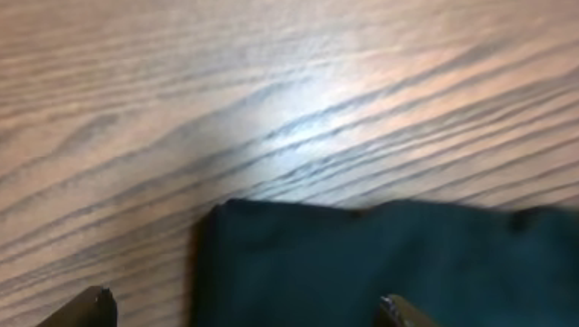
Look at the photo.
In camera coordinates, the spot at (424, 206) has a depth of 232 mm.
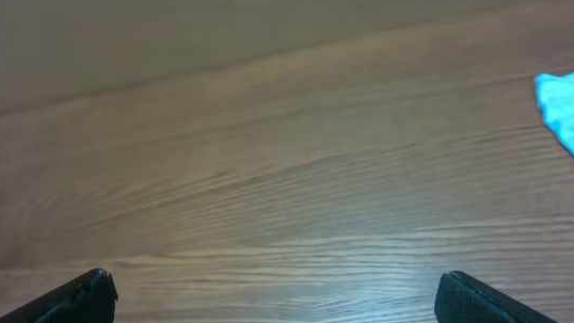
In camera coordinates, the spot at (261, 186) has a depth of 481 mm.
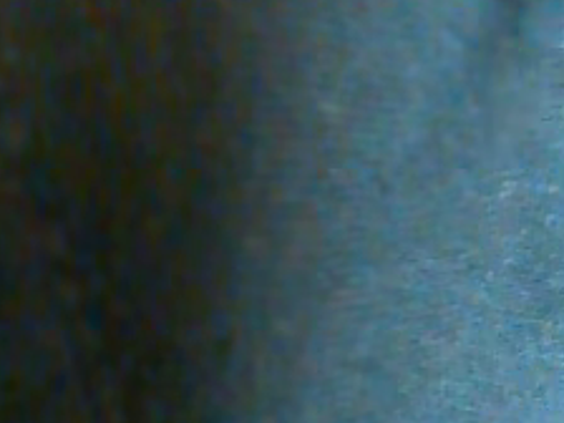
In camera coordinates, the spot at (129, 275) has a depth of 89 mm.
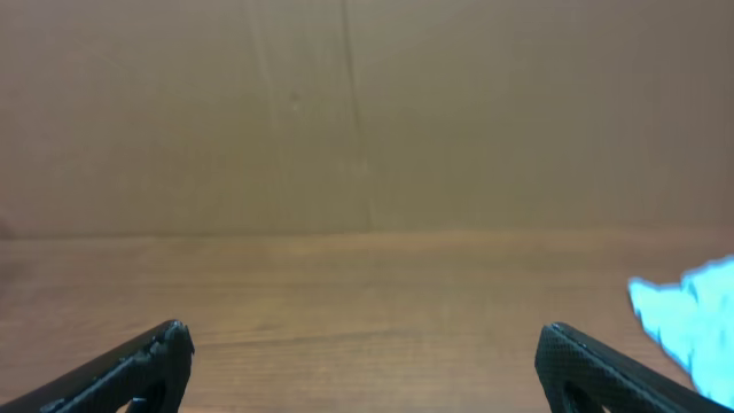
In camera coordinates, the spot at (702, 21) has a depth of 487 mm.
